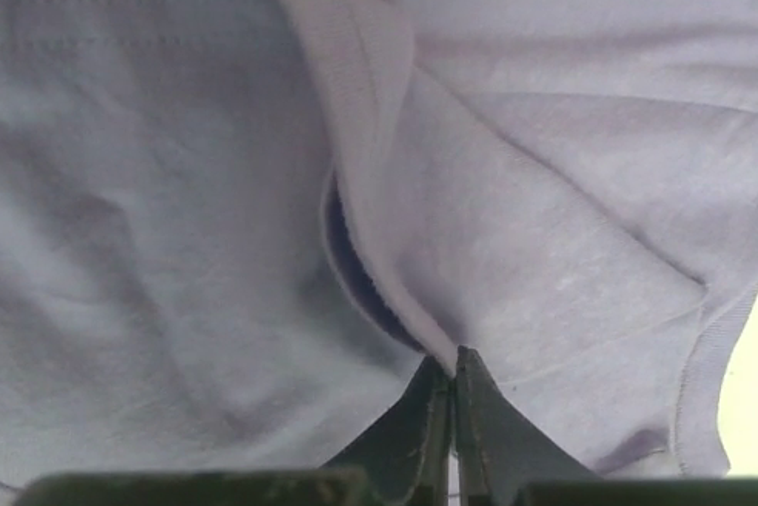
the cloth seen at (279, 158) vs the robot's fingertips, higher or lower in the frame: Higher.
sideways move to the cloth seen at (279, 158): Left by 35 mm.
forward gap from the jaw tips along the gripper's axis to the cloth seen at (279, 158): 19 mm.
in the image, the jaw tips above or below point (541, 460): Above.
